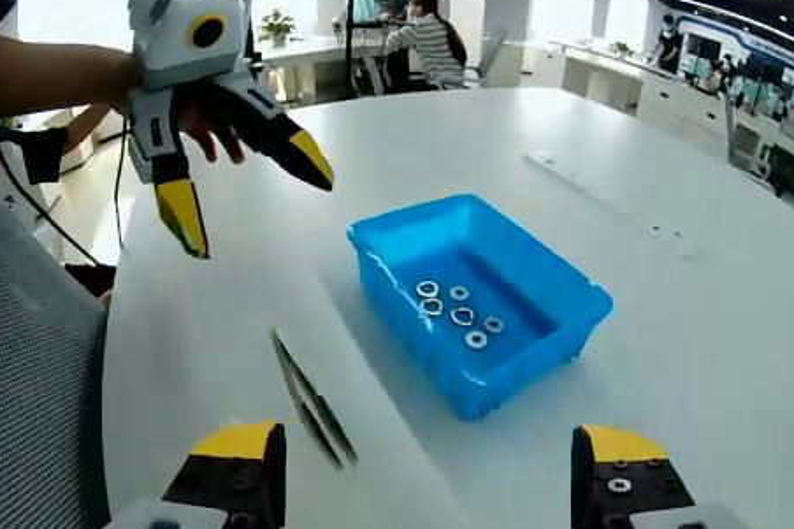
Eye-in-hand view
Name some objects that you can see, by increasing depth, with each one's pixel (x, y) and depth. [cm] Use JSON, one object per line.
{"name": "metal tweezers", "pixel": [317, 415], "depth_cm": 20.7}
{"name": "blue plastic bin", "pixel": [483, 264], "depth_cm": 32.7}
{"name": "white plastic strip", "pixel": [675, 241], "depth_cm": 39.1}
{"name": "green potted plant", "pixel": [276, 27], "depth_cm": 243.8}

